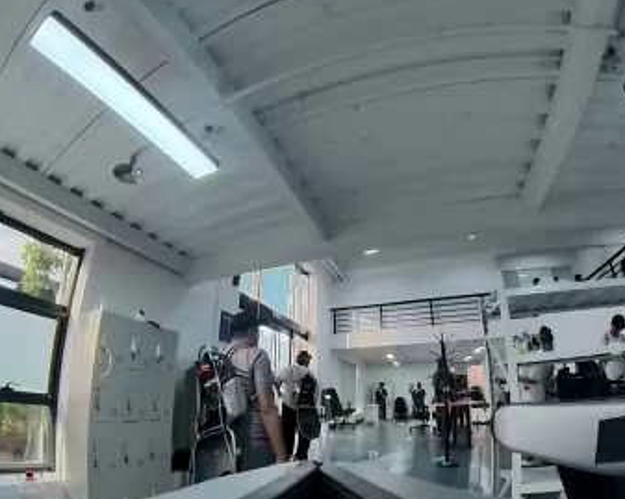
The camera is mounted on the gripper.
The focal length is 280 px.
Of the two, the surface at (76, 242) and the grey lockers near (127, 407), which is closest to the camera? The grey lockers near (127, 407) sits closer.
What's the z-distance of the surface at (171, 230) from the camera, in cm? Estimated at 279.1 cm.
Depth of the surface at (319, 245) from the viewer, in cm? About 262.4 cm from the camera.
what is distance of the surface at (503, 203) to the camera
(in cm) Maybe 219.8 cm.
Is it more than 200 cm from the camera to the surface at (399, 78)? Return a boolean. False
